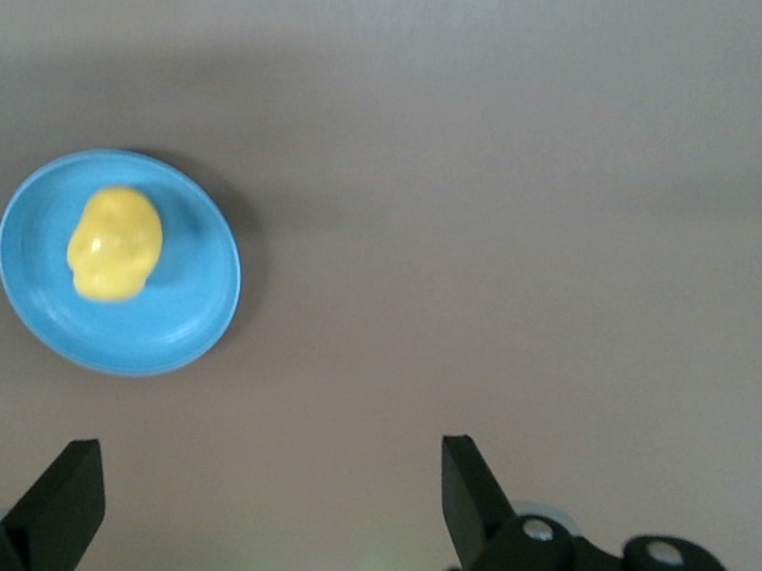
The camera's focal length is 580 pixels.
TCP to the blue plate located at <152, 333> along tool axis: 0.34 meters.
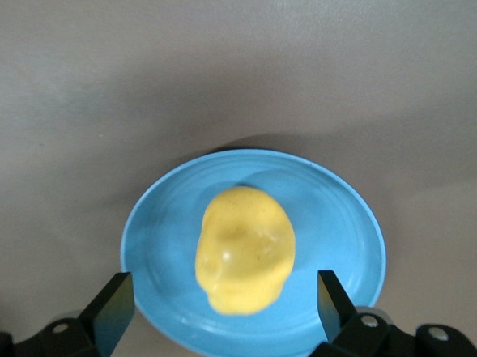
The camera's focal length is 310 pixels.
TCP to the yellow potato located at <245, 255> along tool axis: 0.03 meters.
